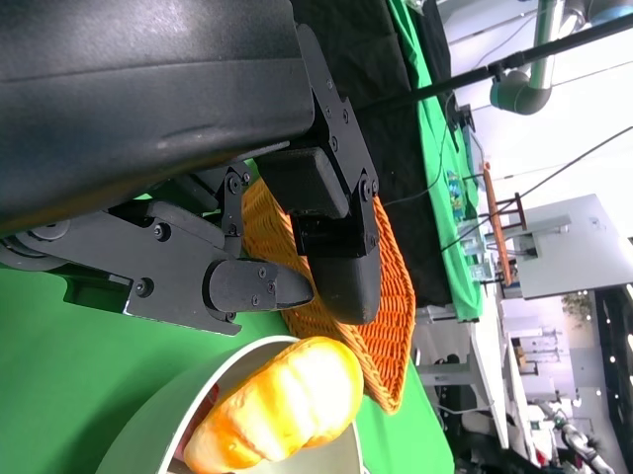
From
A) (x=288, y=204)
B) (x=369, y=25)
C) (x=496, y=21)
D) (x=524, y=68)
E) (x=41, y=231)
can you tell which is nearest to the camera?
(x=41, y=231)

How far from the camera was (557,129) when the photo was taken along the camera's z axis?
1.797 meters

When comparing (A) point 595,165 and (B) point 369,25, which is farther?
(A) point 595,165

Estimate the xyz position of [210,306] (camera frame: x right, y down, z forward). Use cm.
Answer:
(-2.9, 1.7, 9.8)

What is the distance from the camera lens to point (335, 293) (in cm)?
14.6

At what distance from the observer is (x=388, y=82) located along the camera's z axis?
838mm

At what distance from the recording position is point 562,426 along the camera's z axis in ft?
7.298

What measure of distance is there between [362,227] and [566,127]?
2.058m

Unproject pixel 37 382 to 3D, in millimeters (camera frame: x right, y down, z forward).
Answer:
(-149, 75, 198)

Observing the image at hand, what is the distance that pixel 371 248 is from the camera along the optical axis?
136 millimetres

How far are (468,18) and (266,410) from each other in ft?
5.901

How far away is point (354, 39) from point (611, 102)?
59.19 inches

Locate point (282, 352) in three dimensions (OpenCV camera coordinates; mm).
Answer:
(-24, 67, 228)

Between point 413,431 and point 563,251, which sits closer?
point 413,431

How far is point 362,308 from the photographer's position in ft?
0.474

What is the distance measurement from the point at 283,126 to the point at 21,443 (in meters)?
0.214

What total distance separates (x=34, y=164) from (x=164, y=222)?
0.038 metres

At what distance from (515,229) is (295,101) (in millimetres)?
1629

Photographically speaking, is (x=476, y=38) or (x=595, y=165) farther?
(x=595, y=165)

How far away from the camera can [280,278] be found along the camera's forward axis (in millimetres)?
127

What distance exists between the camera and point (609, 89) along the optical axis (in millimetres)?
1654

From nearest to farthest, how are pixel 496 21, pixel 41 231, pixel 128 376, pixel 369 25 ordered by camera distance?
pixel 41 231 < pixel 128 376 < pixel 369 25 < pixel 496 21

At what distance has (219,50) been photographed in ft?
0.224
